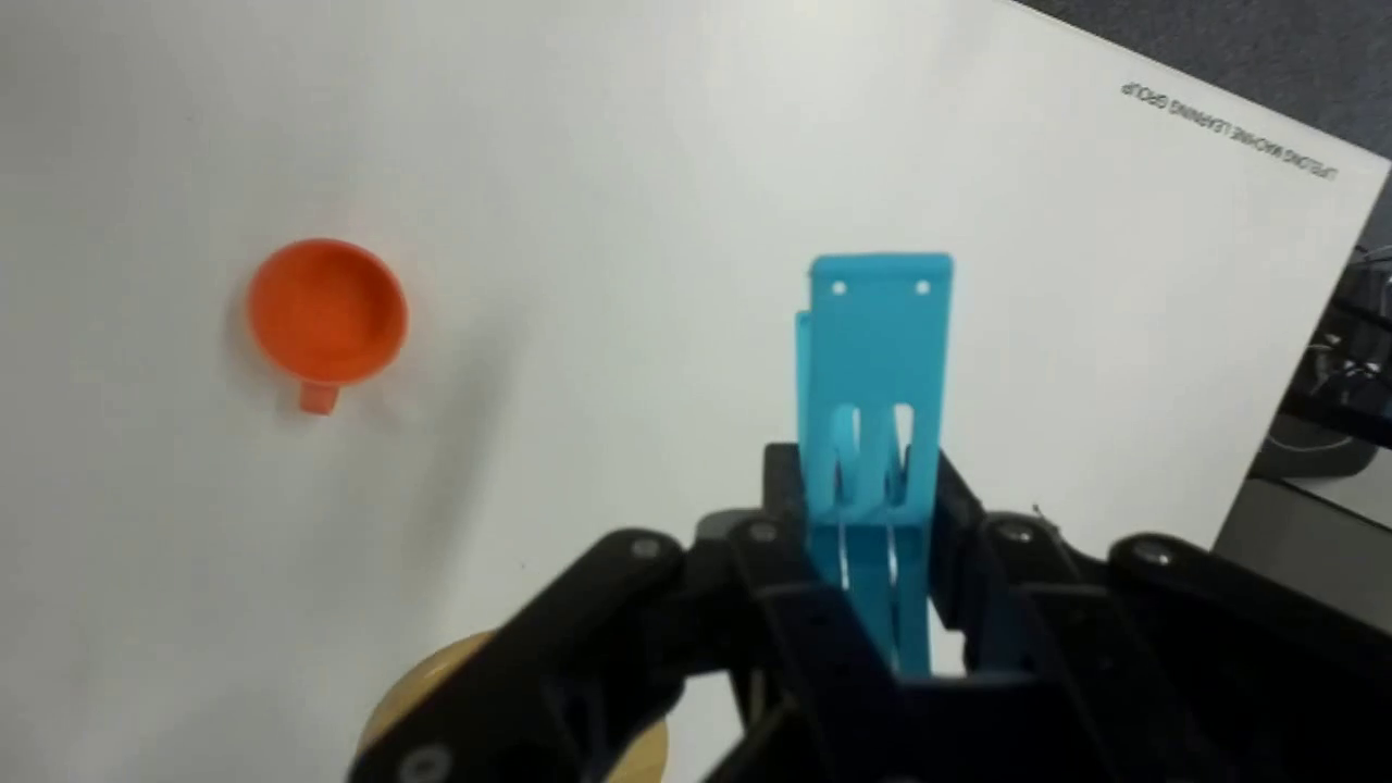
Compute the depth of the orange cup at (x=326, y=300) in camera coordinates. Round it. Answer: About 33 centimeters
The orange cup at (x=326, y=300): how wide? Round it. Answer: About 6 centimeters
